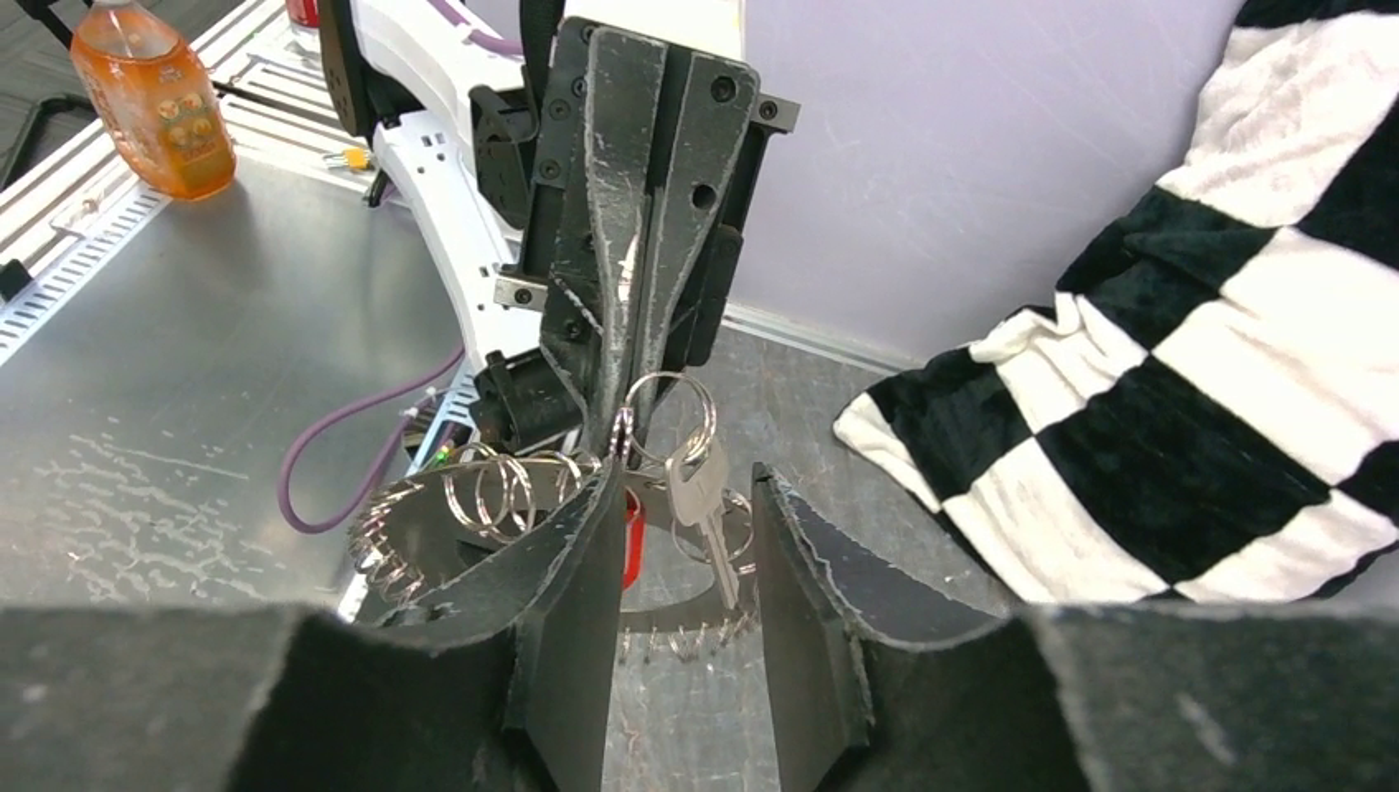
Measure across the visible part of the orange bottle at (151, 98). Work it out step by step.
Real span ≈ 10.8 cm
Edges: (104, 124), (205, 71)
Apparent span = √((205 − 104)² + (124 − 71)²) = 114 px
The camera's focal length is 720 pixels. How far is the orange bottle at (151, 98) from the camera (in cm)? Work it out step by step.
Depth = focal length × real span ÷ apparent span = 720 × 10.8 ÷ 114 = 68.2 cm
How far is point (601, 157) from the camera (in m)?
0.20
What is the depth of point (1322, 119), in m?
0.50
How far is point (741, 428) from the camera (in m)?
0.73
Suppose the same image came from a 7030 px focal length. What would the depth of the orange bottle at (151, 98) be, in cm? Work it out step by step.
Depth = focal length × real span ÷ apparent span = 7030 × 10.8 ÷ 114 = 666.0 cm
